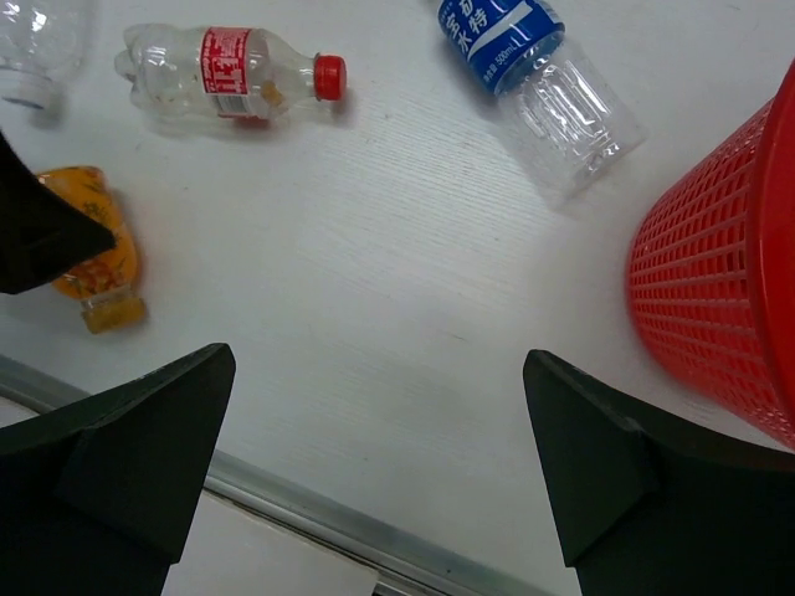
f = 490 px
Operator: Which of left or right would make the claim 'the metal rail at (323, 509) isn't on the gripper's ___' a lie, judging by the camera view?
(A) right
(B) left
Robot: B
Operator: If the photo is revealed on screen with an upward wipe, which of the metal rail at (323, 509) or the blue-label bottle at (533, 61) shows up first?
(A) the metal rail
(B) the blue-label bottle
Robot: A
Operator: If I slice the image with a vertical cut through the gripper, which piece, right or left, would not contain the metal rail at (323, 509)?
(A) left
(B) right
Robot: B
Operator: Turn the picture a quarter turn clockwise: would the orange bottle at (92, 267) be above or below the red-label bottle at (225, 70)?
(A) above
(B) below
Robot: A
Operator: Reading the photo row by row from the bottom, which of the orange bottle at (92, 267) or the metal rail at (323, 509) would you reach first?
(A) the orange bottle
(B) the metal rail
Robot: B
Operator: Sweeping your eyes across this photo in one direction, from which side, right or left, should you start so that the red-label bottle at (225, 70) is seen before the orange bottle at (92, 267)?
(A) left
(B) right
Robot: B
